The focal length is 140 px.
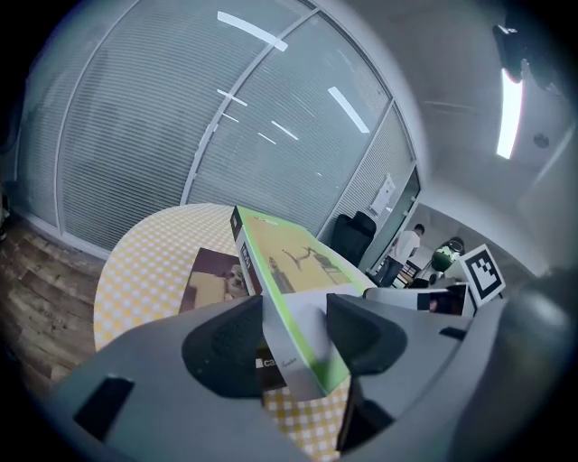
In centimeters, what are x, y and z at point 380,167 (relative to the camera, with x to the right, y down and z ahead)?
(95.9, -68.0, 125.0)

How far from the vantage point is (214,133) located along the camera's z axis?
1.908ft

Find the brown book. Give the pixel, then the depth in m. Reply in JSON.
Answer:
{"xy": [218, 280], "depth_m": 0.201}

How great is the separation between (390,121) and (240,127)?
1495 millimetres

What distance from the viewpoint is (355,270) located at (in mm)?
740

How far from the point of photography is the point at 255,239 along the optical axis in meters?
0.131

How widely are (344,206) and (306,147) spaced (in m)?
0.675

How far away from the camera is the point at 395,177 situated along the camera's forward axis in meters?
1.455

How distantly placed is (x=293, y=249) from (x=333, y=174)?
41.76 inches

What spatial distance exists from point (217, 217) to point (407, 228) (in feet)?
10.787

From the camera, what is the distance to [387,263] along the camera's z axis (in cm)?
230.9

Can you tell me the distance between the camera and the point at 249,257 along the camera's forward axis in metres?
0.119

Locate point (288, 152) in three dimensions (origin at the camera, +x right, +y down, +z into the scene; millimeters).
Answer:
(-24, -500, 812)

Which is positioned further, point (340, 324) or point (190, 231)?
point (190, 231)

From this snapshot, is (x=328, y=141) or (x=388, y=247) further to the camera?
(x=388, y=247)

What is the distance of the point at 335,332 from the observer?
0.081 meters

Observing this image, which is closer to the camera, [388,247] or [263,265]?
[263,265]

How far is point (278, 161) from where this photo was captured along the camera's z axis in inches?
32.06
